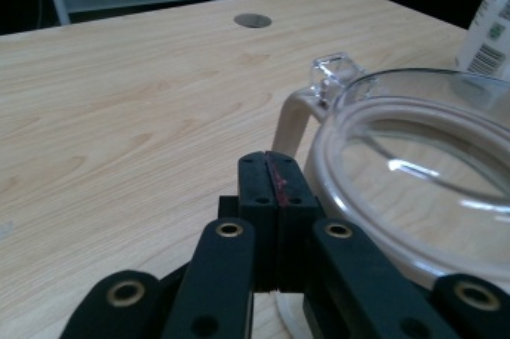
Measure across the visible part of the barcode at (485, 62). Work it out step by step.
Real size ≈ 2.1 cm
Opposite edges: (476, 56), (496, 69)
Apparent size = √((496 - 476)² + (69 - 56)²) = 24 px
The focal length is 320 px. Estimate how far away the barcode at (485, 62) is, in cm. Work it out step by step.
Depth = focal length × real size / apparent size = 320 × 2.1 / 24 = 28.0 cm
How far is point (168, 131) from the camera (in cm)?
25.0
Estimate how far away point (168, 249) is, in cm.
17.8
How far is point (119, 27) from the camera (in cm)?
38.3
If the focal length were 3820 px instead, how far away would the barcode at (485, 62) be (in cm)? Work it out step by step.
Depth = focal length × real size / apparent size = 3820 × 2.1 / 24 = 334.2 cm
